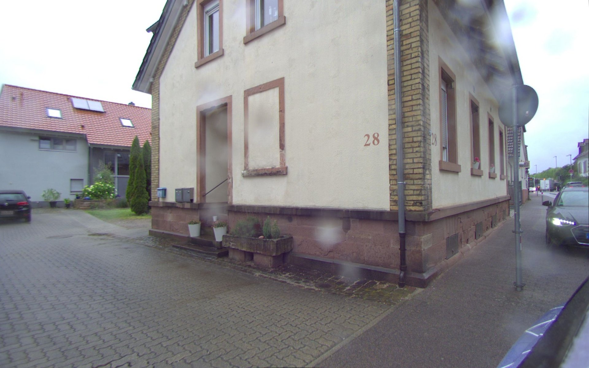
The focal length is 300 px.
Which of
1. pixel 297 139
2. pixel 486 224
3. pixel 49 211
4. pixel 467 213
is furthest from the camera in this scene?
pixel 49 211

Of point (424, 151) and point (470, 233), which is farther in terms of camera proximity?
point (470, 233)

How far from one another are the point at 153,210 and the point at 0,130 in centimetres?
2009

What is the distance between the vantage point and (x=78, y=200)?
20.6 metres

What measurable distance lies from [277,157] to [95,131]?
81.8 ft

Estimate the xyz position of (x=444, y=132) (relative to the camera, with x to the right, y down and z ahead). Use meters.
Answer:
(3.20, -0.96, 6.35)

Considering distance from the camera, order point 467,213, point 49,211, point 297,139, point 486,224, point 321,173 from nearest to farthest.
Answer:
point 321,173
point 297,139
point 467,213
point 486,224
point 49,211

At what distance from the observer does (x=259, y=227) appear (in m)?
6.91

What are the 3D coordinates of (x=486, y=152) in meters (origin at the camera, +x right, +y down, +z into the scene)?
(5.93, -0.82, 9.22)

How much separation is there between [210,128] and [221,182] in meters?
1.59

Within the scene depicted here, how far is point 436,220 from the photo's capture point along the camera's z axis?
16.7ft

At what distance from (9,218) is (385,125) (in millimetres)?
16918

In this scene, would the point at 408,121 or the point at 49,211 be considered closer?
the point at 408,121

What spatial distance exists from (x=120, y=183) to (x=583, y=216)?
2875 centimetres

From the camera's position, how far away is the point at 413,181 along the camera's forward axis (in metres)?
4.78

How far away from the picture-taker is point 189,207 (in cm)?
906

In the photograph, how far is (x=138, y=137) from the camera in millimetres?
17958

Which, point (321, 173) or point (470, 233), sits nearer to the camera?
point (321, 173)

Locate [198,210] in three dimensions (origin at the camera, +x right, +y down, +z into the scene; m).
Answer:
(-2.63, 0.84, 8.74)

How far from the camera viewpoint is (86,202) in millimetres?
20323

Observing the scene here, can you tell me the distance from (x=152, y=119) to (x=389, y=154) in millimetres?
8758

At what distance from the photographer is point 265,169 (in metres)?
6.91

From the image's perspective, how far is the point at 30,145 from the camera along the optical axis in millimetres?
22988
